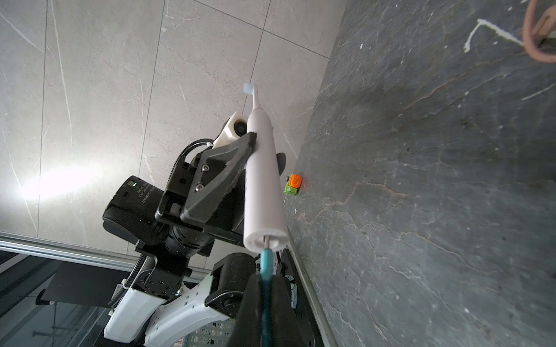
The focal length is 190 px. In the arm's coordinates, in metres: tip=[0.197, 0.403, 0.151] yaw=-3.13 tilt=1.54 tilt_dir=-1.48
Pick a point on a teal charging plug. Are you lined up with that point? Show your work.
Teal charging plug: at (266, 261)
Where the gripper would land if lowered vertically: (484, 334)
Error right in the image: about 0.012 m (as if seen from straight overhead; perspective puts the point's pixel left of the landing spot)
Error up in the image: about 0.003 m
Image right, in the arm's axes = (cos(yaw), sin(yaw)) = (cos(-3.13), sin(-3.13)) = (-1.000, -0.012)
Image up, in the arm's axes = (-sin(yaw), cos(yaw)) = (0.012, -1.000)
Move = error right * image right + error up * image up = 0.012 * (-1.000, -0.012) + 0.003 * (0.012, -1.000) = (-0.012, -0.003) m
Goal = tip + move = (0.197, 0.403) + (-0.012, -0.003) = (0.185, 0.400) m
Distance to move = sqrt((-0.012)^2 + (-0.003)^2) = 0.012 m
Lined up (within 0.02 m)? 0.012 < 0.02, so yes
